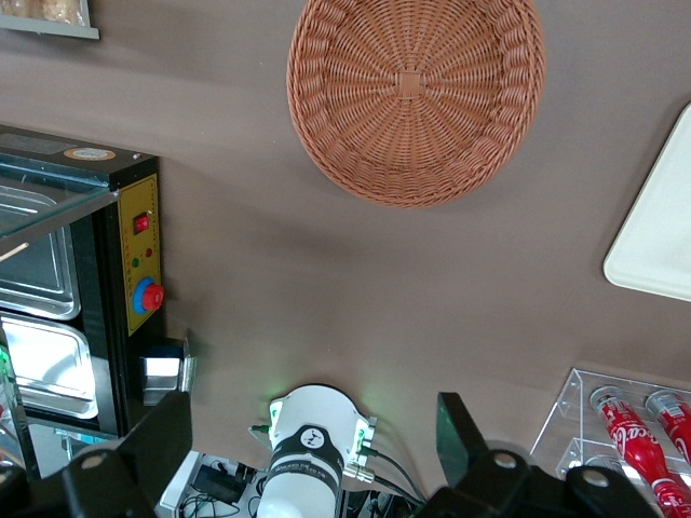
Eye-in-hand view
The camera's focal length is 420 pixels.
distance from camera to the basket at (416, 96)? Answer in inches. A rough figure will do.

21

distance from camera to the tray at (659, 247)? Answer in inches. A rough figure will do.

23

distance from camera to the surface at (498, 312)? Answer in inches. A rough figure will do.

26

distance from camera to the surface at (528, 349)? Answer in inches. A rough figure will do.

27

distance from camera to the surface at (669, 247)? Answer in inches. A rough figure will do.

23

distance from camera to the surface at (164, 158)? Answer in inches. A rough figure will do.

24

